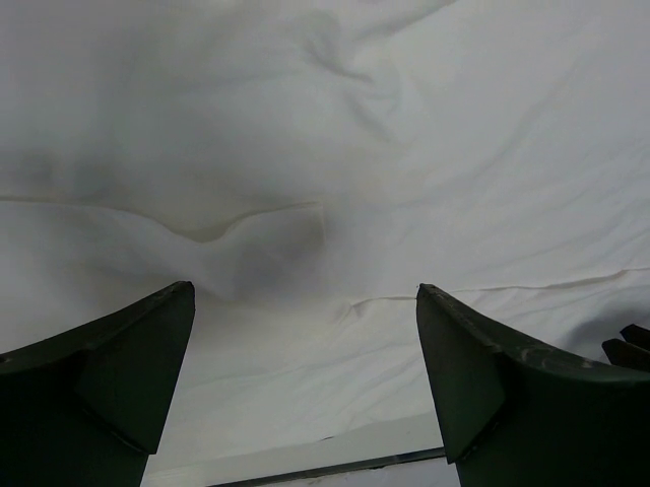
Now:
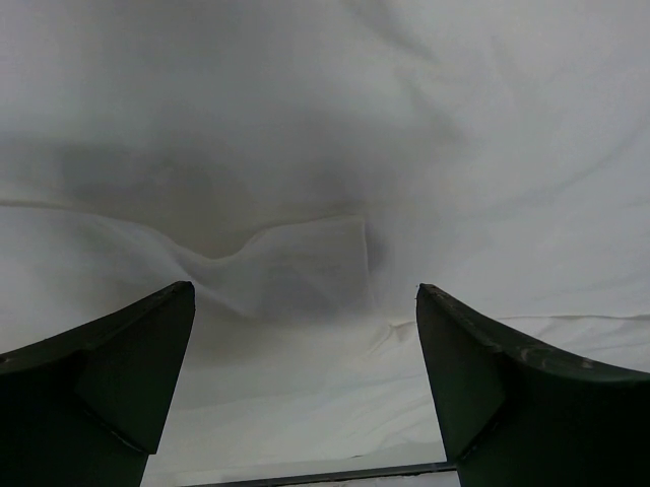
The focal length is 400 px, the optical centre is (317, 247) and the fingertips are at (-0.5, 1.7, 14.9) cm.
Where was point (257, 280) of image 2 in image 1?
[238, 263]
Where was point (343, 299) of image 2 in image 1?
[309, 280]
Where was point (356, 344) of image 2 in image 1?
[323, 322]
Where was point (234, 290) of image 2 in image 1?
[218, 273]
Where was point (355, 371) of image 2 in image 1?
[323, 349]
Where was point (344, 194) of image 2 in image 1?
[306, 186]
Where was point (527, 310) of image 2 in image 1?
[462, 285]
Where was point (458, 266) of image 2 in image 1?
[402, 247]
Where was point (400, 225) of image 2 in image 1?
[355, 214]
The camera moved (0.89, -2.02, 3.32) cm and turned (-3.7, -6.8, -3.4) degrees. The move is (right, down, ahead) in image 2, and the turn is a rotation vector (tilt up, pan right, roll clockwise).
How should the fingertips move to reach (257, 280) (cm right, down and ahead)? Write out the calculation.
Match in image 1: (238, 263)
Lens distortion: small
Corrected for the turn = (238, 263) rotated by (3.7, 6.8, 3.4) degrees = (286, 234)
Disparity in y = 234 - 280 = -46 px
Pixels from centre = 234 - 247 = -13 px
Depth = (focal length × move down - pixels from centre × move ahead) / disparity = (400 × (-2.02) - (-13) × 3.32) / (-46) = (-808 - (-43.16)) / (-46) = -764.84 / (-46) = 16.6 cm
Right of the camera = (x - centre x) × depth / focal length = (257 - 317) × 16.6 / 400 = -2.5 cm
Down from the camera = (y - centre y) × depth / focal length = (280 - 247) × 16.6 / 400 = 1.4 cm
Offset = (right, down, depth) - fingertips = (-2.5, 1.4, 16.6) - (-0.5, 1.7, 14.9) = (-2.0, -0.3, 1.7) cm
Would the fingertips close on that exact spot? maybe
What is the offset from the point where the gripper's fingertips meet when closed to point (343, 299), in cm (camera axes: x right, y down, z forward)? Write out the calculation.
Match in image 1: (309, 280)
Lens distortion: small
Corrected for the turn = (309, 280) rotated by (3.7, 6.8, 3.4) degrees = (355, 255)
Disparity in y = 255 - 299 = -44 px
Pixels from centre = 255 - 247 = 8 px
Depth = (focal length × move down - pixels from centre × move ahead) / disparity = (400 × (-2.02) - 8 × 3.32) / (-44) = (-808 - 26.56) / (-44) = -834.56 / (-44) = 19.0 cm
Right of the camera = (x - centre x) × depth / focal length = (343 - 317) × 19.0 / 400 = 1.2 cm
Down from the camera = (y - centre y) × depth / focal length = (299 - 247) × 19.0 / 400 = 2.5 cm
Offset = (right, down, depth) - fingertips = (1.2, 2.5, 19.0) - (-0.5, 1.7, 14.9) = (1.7, 0.8, 4.1) cm
Would the fingertips close on that exact spot? no
